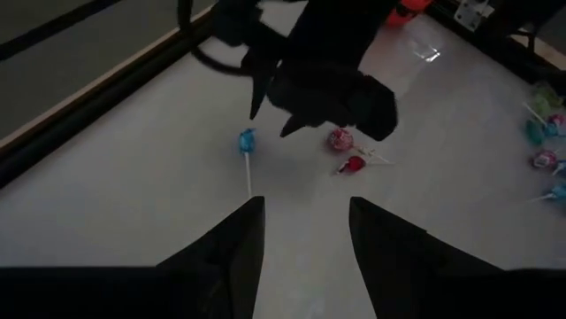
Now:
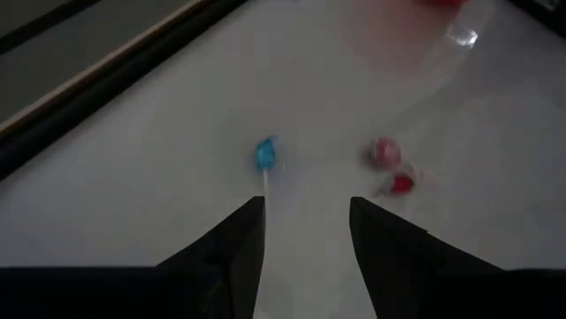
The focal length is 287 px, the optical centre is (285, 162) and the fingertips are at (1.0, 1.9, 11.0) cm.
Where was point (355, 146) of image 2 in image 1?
[317, 136]
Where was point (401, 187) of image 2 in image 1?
[355, 167]
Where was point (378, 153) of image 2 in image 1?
[334, 140]
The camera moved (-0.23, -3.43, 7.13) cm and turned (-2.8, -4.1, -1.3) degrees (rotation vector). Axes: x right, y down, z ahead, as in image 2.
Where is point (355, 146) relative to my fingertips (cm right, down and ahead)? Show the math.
Same point in image 1: (317, 136)
Lens distortion: small
With the camera's turn undone = (317, 136) rotated by (2.8, 4.1, 1.3) degrees = (339, 122)
Parallax in y = 122 - 146 = -24 px
Pixels from centre = 122 - 162 = -40 px
Depth = (focal length * move down - pixels from centre * move ahead) / parallax = (287 * (-3.43) - (-40) * 7.13) / (-24) = (-984.41 - (-285.2)) / (-24) = -699.21 / (-24) = 29.1 cm
Right of the camera = (x - centre x) * depth / focal length = (355 - 285) * 29.1 / 287 = 7.1 cm
Down from the camera = (y - centre y) * depth / focal length = (146 - 162) * 29.1 / 287 = -1.6 cm
From the fingertips = (right, down, depth) - fingertips = (7.1, -1.6, 29.1) - (1.0, 1.9, 11.0) = (6.1, -3.5, 18.1) cm
Between the fingers? no
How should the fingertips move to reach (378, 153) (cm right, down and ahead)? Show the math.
Same point in image 1: (334, 140)
Lens distortion: small
With the camera's turn undone = (334, 140) rotated by (2.8, 4.1, 1.3) degrees = (356, 127)
Parallax in y = 127 - 153 = -26 px
Pixels from centre = 127 - 162 = -35 px
Depth = (focal length * move down - pixels from centre * move ahead) / parallax = (287 * (-3.43) - (-35) * 7.13) / (-26) = (-984.41 - (-249.55)) / (-26) = -734.86 / (-26) = 28.3 cm
Right of the camera = (x - centre x) * depth / focal length = (378 - 285) * 28.3 / 287 = 9.2 cm
Down from the camera = (y - centre y) * depth / focal length = (153 - 162) * 28.3 / 287 = -0.9 cm
From the fingertips = (right, down, depth) - fingertips = (9.2, -0.9, 28.3) - (1.0, 1.9, 11.0) = (8.2, -2.8, 17.3) cm
Between the fingers? no
